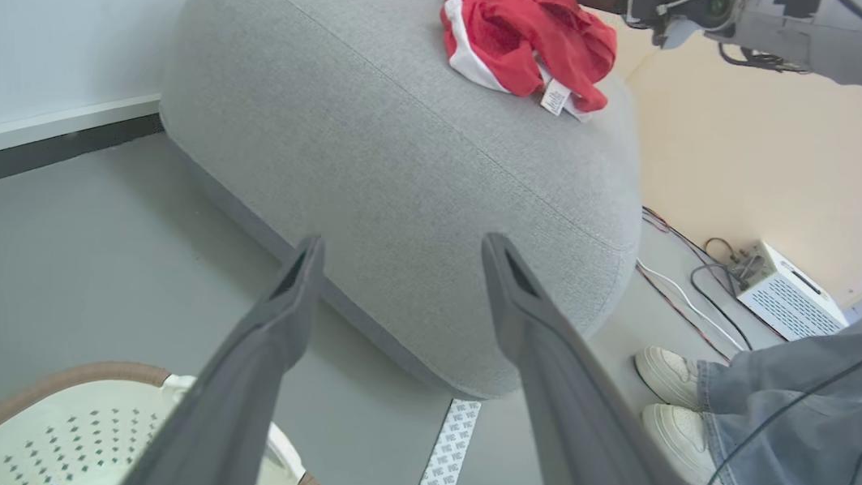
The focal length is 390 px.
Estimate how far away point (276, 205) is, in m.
0.44
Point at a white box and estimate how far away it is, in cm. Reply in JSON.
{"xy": [787, 298], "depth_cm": 114.1}
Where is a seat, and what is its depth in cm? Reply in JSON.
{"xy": [383, 130], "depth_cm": 36.4}
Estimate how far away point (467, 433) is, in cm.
51.6
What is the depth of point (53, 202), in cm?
45.5
